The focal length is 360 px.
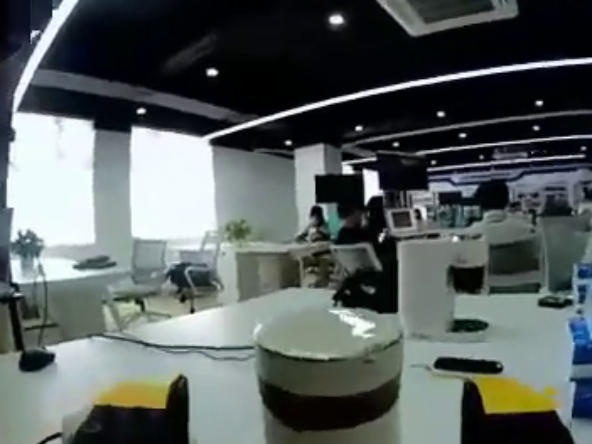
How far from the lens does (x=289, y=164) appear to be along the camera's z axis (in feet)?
21.64

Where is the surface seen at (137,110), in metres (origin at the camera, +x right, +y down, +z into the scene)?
(-2.470, -1.708, 4.928)

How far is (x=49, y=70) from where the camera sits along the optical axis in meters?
3.26

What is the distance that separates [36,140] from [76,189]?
927mm

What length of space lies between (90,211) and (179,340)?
4439 mm

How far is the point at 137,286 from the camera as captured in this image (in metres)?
3.33

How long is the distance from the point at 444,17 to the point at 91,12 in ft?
10.43

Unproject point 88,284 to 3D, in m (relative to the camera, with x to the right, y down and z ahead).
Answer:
(-1.473, 0.434, 2.181)

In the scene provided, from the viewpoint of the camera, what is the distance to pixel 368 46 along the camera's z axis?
358.5 cm

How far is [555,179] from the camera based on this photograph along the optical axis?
480.3 cm

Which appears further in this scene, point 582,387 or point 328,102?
point 328,102

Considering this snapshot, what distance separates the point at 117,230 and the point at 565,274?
5.13 metres

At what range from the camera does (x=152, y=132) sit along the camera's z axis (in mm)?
5266

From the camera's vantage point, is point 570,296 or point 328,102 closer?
point 570,296

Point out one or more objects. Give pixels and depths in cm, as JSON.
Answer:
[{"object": "cup lid", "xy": [326, 335], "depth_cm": 13.1}]

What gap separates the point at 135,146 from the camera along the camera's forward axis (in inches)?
197.80

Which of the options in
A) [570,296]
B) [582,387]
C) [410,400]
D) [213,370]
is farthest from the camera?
[570,296]

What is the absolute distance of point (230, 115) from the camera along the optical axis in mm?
5548
